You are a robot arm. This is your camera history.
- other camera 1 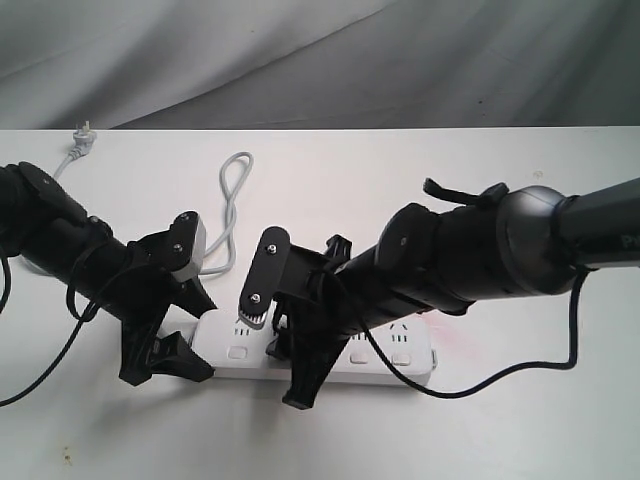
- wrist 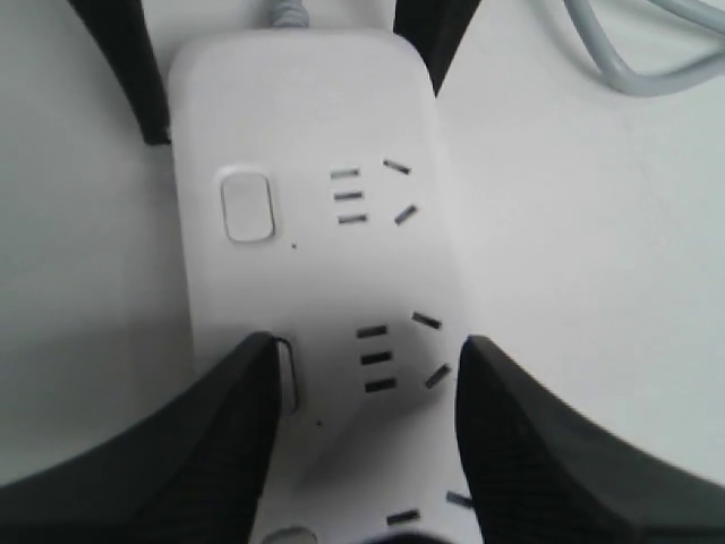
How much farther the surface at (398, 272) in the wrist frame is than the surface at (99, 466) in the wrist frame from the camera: 0.070 m.
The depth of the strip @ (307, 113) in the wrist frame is 0.140 m.
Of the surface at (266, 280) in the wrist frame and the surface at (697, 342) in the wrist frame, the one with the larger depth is the surface at (697, 342) in the wrist frame.
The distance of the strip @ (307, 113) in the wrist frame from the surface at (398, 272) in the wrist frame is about 0.046 m.
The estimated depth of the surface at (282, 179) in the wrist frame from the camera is 0.135 m.
